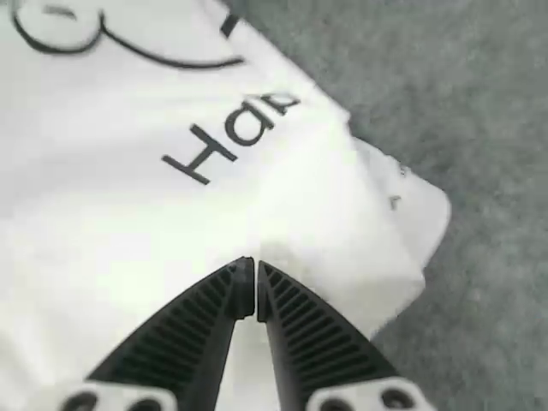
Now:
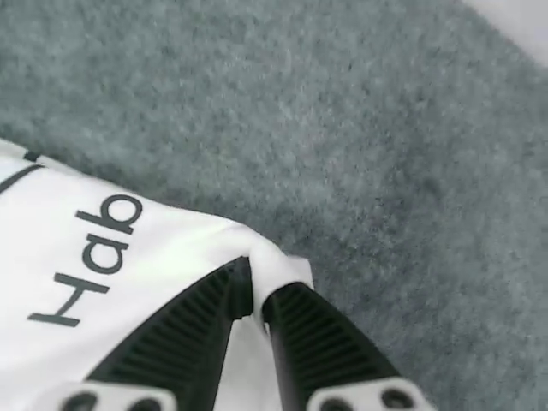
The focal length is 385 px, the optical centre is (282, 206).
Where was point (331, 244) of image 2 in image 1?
[460, 179]
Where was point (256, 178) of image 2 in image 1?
[412, 103]
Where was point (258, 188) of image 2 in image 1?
[412, 112]
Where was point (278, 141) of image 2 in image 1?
[438, 74]
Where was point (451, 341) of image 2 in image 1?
[536, 289]
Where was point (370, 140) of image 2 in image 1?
[513, 95]
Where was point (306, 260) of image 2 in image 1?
[439, 187]
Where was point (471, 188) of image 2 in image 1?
out of view
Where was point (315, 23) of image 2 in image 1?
out of view
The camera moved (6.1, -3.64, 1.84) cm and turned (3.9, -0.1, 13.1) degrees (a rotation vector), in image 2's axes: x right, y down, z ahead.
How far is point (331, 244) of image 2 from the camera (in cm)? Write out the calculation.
In image 1: (460, 179)
Lens distortion: small
Corrected for the turn = (460, 179) rotated by (-3.9, 0.1, -13.1) degrees = (452, 166)
Parallax in x = 452 − 331 = 121 px
Pixels from centre = 452 − 282 = 170 px
Depth = (focal length × move right − pixels from centre × move ahead) ÷ parallax = (385 × 6.1 − 170 × 1.84) ÷ 121 = (2348.5 − 312.8) ÷ 121 = 2035.7 ÷ 121 = 16.8 cm
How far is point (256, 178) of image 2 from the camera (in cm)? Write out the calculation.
In image 1: (412, 103)
Lens distortion: small
Corrected for the turn = (412, 103) rotated by (-3.9, 0.1, -13.1) degrees = (387, 104)
Parallax in x = 387 − 256 = 131 px
Pixels from centre = 387 − 282 = 105 px
Depth = (focal length × move right − pixels from centre × move ahead) ÷ parallax = (385 × 6.1 − 105 × 1.84) ÷ 131 = (2348.5 − 193.2) ÷ 131 = 2155.3 ÷ 131 = 16.5 cm
